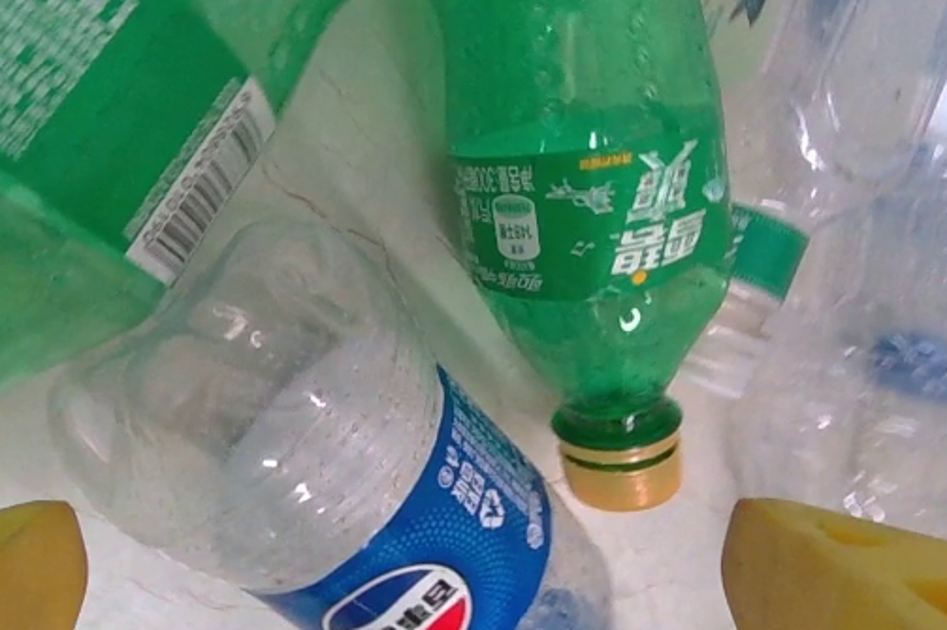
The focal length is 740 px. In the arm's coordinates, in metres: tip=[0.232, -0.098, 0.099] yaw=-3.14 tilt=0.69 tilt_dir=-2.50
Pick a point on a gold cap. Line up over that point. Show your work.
Gold cap: at (624, 474)
Where the gripper would land: (304, 477)
Offset right in the picture ≈ 0.092 m
Offset up in the picture ≈ -0.023 m
Picture right, in the arm's axes = (cos(yaw), sin(yaw)) = (cos(-3.14), sin(-3.14)) = (-1.000, -0.002)
Picture up, in the arm's axes = (-sin(yaw), cos(yaw)) = (0.002, -1.000)
Move = offset right * picture right + offset up * picture up = 0.092 * (-1.000, -0.002) + (-0.023) * (0.002, -1.000) = (-0.092, 0.023) m
Target = tip + move = (0.232, -0.098) + (-0.092, 0.023) = (0.140, -0.075) m
Length of the move = sqrt((-0.092)^2 + 0.023^2) = 0.095 m
Lined up before moving (within 0.02 m)? 0.095 >= 0.02, so no
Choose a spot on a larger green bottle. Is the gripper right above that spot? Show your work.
Larger green bottle: at (31, 91)
Where the gripper would land: (304, 477)
Offset right in the picture ≈ -0.037 m
Offset up in the picture ≈ 0.056 m
Picture right, in the arm's axes = (cos(yaw), sin(yaw)) = (cos(-3.14), sin(-3.14)) = (-1.000, -0.002)
Picture up, in the arm's axes = (-sin(yaw), cos(yaw)) = (0.002, -1.000)
Move = offset right * picture right + offset up * picture up = -0.037 * (-1.000, -0.002) + 0.056 * (0.002, -1.000) = (0.037, -0.056) m
Target = tip + move = (0.232, -0.098) + (0.037, -0.056) = (0.269, -0.154) m
Length of the move = sqrt(0.037^2 + (-0.056)^2) = 0.067 m
Lined up (within 0.02 m)? 0.067 >= 0.02, so no
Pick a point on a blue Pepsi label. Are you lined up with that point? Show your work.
Blue Pepsi label: at (454, 546)
Where the gripper would land: (304, 477)
Offset right in the picture ≈ 0.028 m
Offset up in the picture ≈ -0.018 m
Picture right, in the arm's axes = (cos(yaw), sin(yaw)) = (cos(-3.14), sin(-3.14)) = (-1.000, -0.002)
Picture up, in the arm's axes = (-sin(yaw), cos(yaw)) = (0.002, -1.000)
Move = offset right * picture right + offset up * picture up = 0.028 * (-1.000, -0.002) + (-0.018) * (0.002, -1.000) = (-0.028, 0.018) m
Target = tip + move = (0.232, -0.098) + (-0.028, 0.018) = (0.204, -0.080) m
Length of the move = sqrt((-0.028)^2 + 0.018^2) = 0.033 m
Lined up (within 0.02 m)? 0.033 >= 0.02, so no
